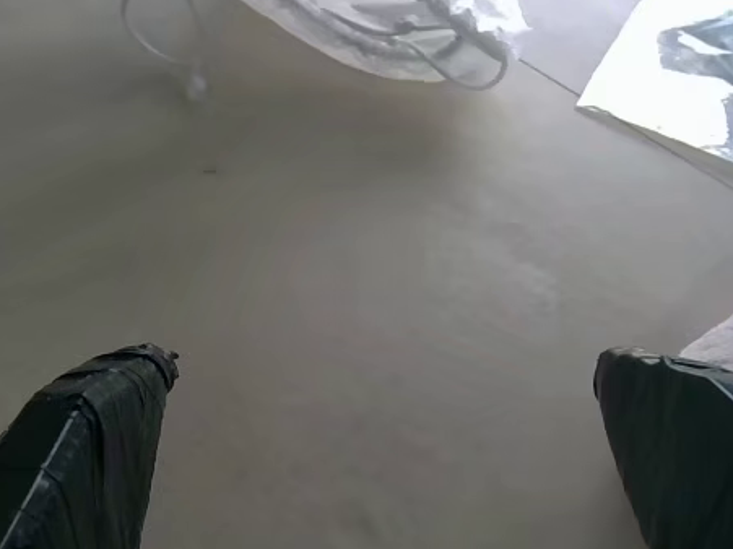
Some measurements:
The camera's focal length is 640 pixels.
- camera-nearest of the point at column 569, row 216 and the point at column 345, row 280: The point at column 345, row 280
- line length the point at column 569, row 216 to the point at column 564, row 121: 0.07 m
- measured depth of the point at column 438, row 301: 0.22 m
- further back: the point at column 564, row 121 or the point at column 676, row 69: The point at column 676, row 69
- the point at column 332, row 509 distance to camera: 0.16 m
